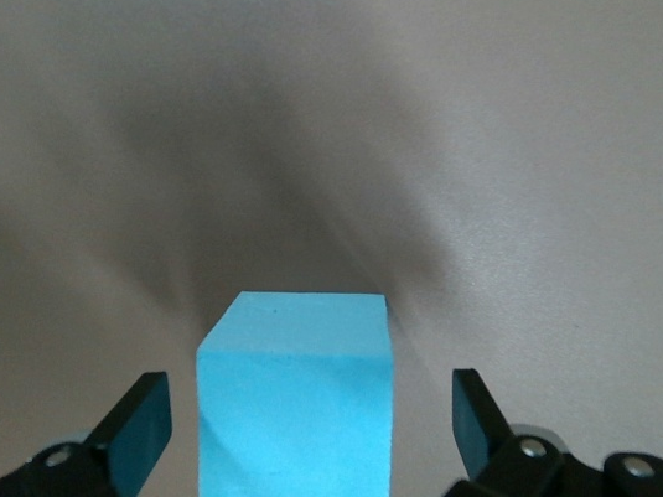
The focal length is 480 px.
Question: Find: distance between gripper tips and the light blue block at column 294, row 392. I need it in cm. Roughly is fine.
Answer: The gap is 2 cm.

